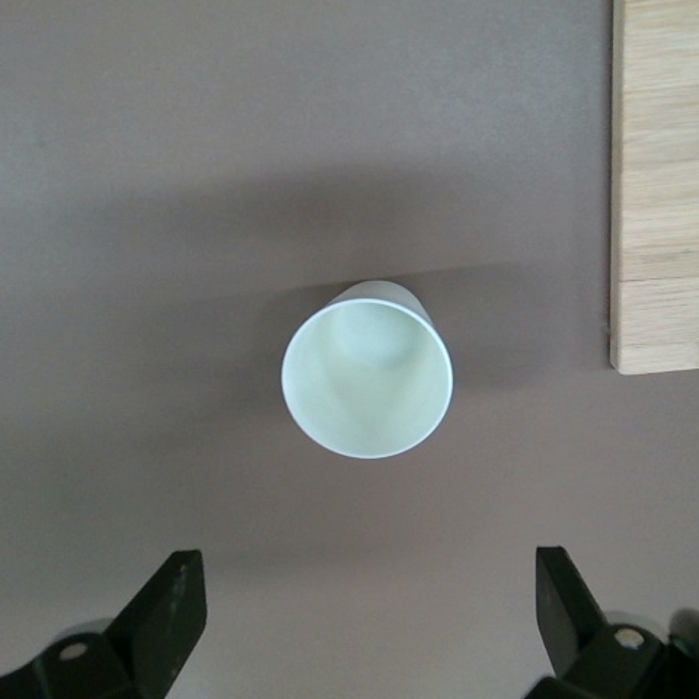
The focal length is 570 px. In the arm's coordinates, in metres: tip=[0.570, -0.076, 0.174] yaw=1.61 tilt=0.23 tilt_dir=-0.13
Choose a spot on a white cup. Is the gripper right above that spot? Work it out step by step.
White cup: at (366, 377)
Going straight down, the gripper lands at: (394, 359)
Gap right in the image ~ -0.016 m
Gap up in the image ~ -0.007 m
Image right, in the arm's axes = (cos(yaw), sin(yaw)) = (cos(1.61), sin(1.61)) = (-0.039, 0.999)
Image up, in the arm's axes = (-sin(yaw), cos(yaw)) = (-0.999, -0.039)
Move = gap right * image right + gap up * image up = -0.016 * (-0.039, 0.999) + (-0.007) * (-0.999, -0.039) = (0.008, -0.016) m
Goal = tip + move = (0.570, -0.076) + (0.008, -0.016) = (0.578, -0.092) m
Length of the move = sqrt(0.008**2 + (-0.016)**2) = 0.018 m
Lined up (within 0.02 m)? 0.018 < 0.02, so yes
